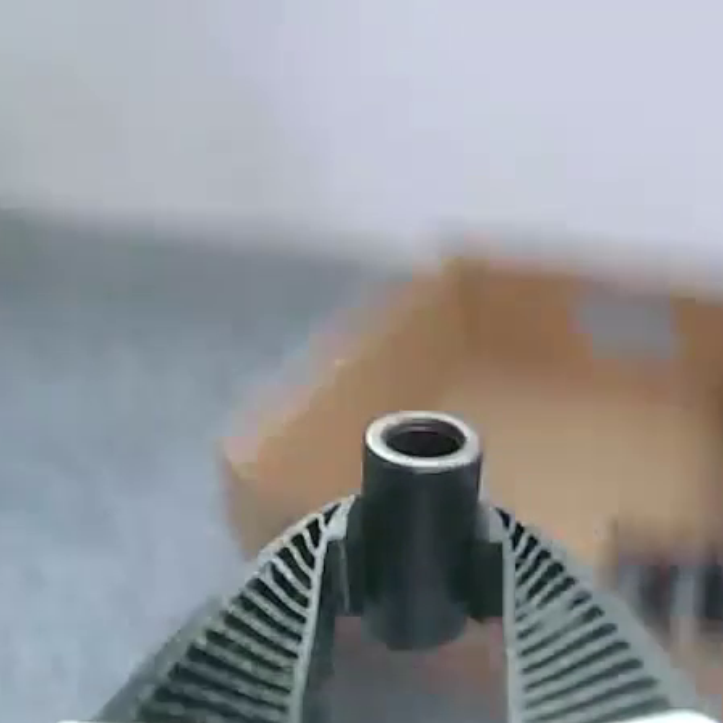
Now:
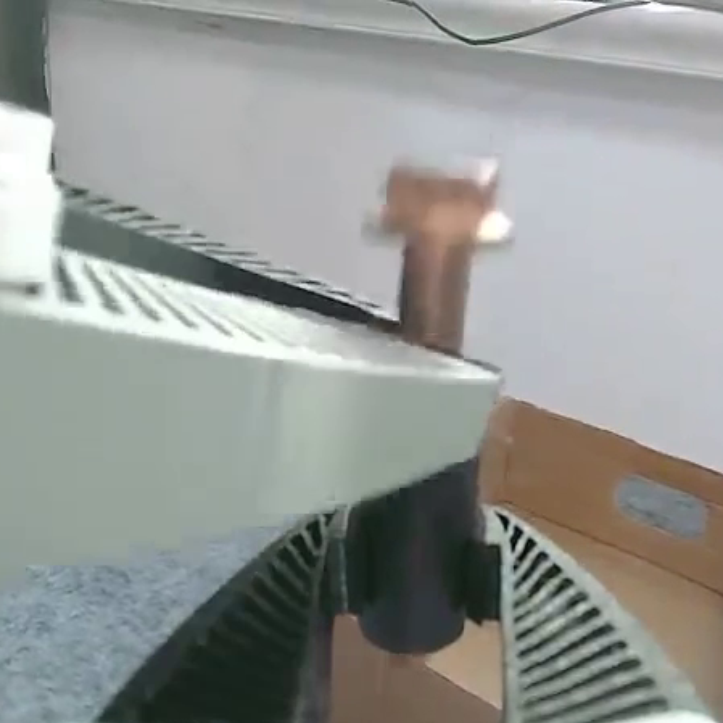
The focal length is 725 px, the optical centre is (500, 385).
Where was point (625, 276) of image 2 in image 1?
[561, 84]
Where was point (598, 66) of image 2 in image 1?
out of view
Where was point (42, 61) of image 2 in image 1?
out of view
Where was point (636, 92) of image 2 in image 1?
out of view
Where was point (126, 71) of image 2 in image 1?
out of view
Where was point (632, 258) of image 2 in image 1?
[564, 62]
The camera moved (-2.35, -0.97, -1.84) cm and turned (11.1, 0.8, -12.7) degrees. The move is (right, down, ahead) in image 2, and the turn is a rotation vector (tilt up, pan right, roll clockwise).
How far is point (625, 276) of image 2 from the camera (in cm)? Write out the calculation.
In image 1: (561, 84)
Lens distortion: small
Without the rotation = (561, 84) rotated by (-11.1, -0.8, 12.7) degrees = (594, 256)
Shift in x = 594 - 625 = -31 px
Pixels from centre = 594 - 500 = 94 px
Depth = (focal length · move right - pixels from centre · move ahead) / shift = (725 · (-2.35) - 94 · (-1.84)) / (-31) = (-1703.75 - (-172.96)) / (-31) = -1530.79 / (-31) = 49.4 cm
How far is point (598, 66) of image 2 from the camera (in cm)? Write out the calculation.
In image 1: out of view, so can't triangulate
Depth by eye ≈ 46.1 cm
